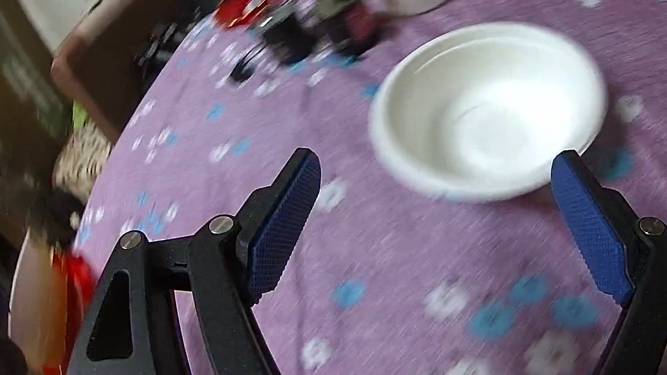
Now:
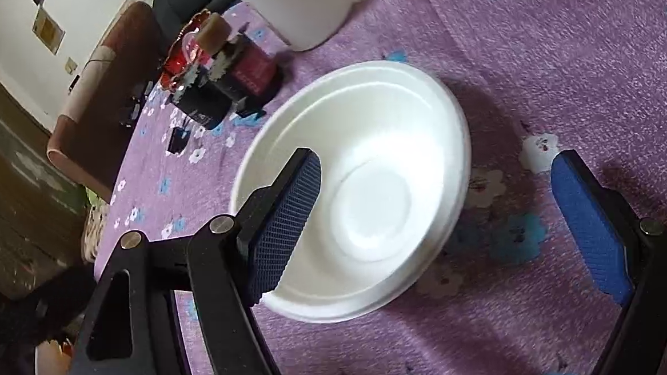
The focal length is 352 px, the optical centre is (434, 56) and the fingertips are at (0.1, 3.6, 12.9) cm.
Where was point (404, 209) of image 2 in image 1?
[520, 145]
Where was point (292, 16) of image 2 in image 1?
out of view
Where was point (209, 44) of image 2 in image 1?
out of view
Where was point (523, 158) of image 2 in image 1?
[615, 111]
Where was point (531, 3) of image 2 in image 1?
[619, 14]
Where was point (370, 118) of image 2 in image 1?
[504, 67]
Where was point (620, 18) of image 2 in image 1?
out of view
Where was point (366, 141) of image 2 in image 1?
[495, 85]
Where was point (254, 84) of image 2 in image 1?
[358, 31]
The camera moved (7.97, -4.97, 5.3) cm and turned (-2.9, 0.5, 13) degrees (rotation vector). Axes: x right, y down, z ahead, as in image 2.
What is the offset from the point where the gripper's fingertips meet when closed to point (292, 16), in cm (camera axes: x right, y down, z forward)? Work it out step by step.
Same point in image 1: out of view, so can't triangulate
Estimated depth ≈ 29.0 cm
Right of the camera ≈ -12.5 cm
Down from the camera ≈ -3.5 cm
From the fingertips = (right, down, depth) − fingertips = (-12.5, -3.5, 29.0) − (0.1, 3.6, 12.9) = (-12.6, -7.1, 16.1) cm
Between the fingers? no
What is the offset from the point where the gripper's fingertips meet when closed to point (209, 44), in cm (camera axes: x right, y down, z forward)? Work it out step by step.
Same point in image 1: out of view, so can't triangulate
Estimated depth ≈ 26.1 cm
Right of the camera ≈ -19.6 cm
Down from the camera ≈ -1.1 cm
From the fingertips = (right, down, depth) − fingertips = (-19.6, -1.1, 26.1) − (0.1, 3.6, 12.9) = (-19.7, -4.7, 13.2) cm
Between the fingers? no
